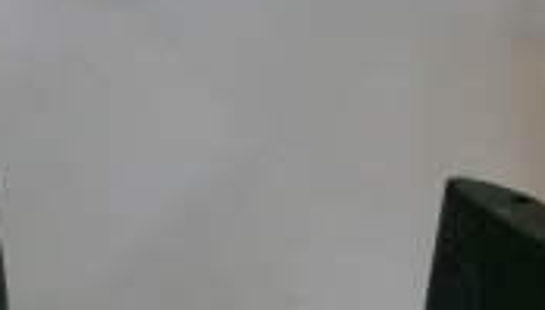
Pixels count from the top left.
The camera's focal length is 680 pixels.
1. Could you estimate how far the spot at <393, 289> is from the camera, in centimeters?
About 19.3 centimeters
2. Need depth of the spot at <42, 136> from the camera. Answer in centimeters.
About 19.7 centimeters
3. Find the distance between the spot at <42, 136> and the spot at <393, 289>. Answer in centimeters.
About 11.1 centimeters
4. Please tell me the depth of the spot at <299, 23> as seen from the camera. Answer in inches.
About 9.5 inches
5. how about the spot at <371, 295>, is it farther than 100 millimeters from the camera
Yes
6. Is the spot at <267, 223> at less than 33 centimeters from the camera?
Yes
